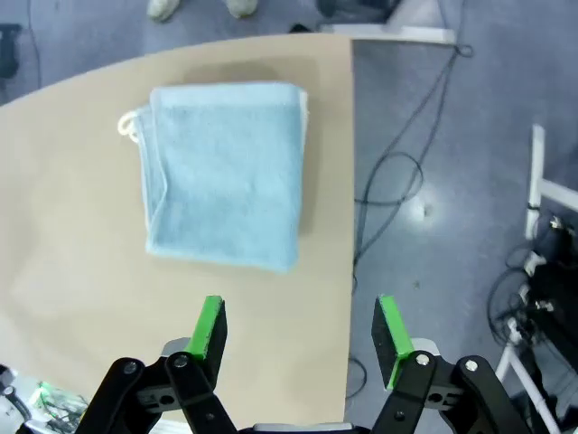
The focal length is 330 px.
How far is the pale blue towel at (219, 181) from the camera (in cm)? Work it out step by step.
Real span ≈ 17.9 cm
Edge pixels: (219, 83), (219, 263)
Apparent span = 263 - 83 = 180 px
Distance = focal length · real span / apparent span = 330 · 17.9 / 180 = 32.8 cm
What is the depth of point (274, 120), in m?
0.287
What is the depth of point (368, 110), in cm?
115.1
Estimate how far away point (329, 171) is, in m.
0.351
